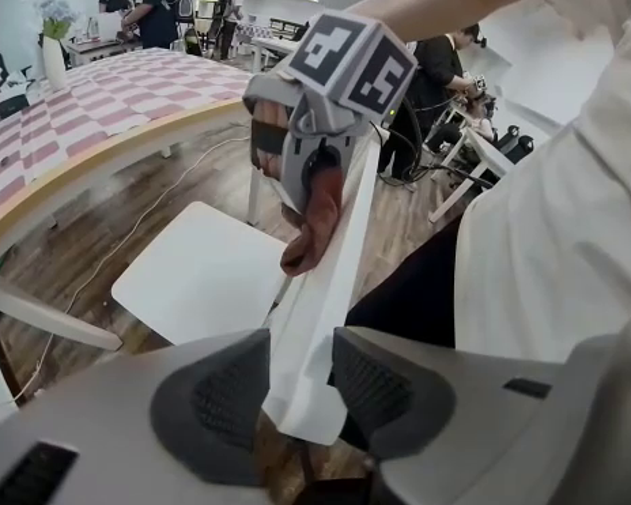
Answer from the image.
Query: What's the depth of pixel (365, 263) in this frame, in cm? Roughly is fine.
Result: About 125 cm.
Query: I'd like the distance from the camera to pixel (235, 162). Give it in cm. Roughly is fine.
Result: It's about 135 cm away.
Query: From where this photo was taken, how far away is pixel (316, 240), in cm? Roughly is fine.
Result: Estimated at 21 cm.
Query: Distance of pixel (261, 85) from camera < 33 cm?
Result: yep
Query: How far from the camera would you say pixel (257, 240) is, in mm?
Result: Its depth is about 584 mm.
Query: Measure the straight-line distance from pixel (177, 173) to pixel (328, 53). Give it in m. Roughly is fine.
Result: Close to 1.44 m.
